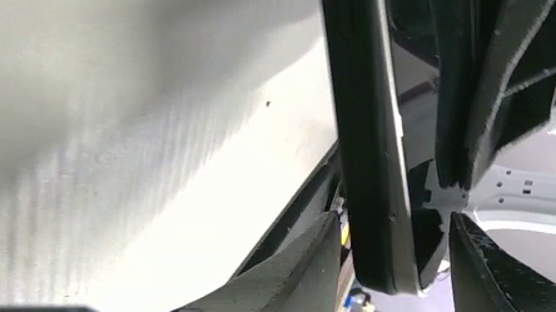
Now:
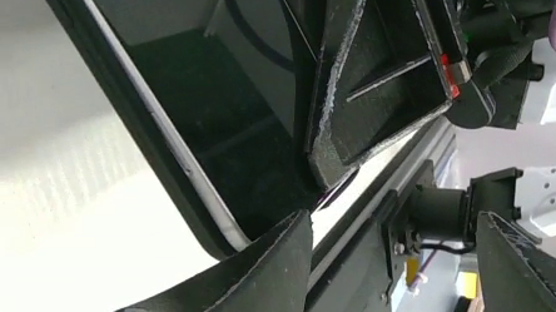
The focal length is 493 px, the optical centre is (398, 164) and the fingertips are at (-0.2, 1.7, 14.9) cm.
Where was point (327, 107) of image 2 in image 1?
[496, 105]
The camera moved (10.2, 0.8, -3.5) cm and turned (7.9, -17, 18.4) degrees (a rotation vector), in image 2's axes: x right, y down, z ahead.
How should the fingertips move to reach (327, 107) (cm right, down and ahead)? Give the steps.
Match in image 1: (496, 105)
Lens distortion: small
Corrected for the turn = (496, 105) rotated by (-7.9, 17, -18.4) degrees = (642, 115)
Parallax in x = 642 - 327 = 315 px
Pixels from centre = 642 - 398 = 244 px
Depth = (focal length * move right - pixels from centre * move ahead) / parallax = (493 * 10.2 - 244 * (-3.5)) / 315 = (5028.6 - (-854)) / 315 = 5882.6 / 315 = 18.7 cm
Right of the camera = (x - centre x) * depth / focal length = (327 - 398) * 18.7 / 493 = -2.7 cm
Down from the camera = (y - centre y) * depth / focal length = (107 - 164) * 18.7 / 493 = -2.2 cm
Offset = (right, down, depth) - fingertips = (-2.7, -2.2, 18.7) - (-0.2, 1.7, 14.9) = (-2.5, -3.9, 3.8) cm
If I closed now, would that point be between the fingertips? no
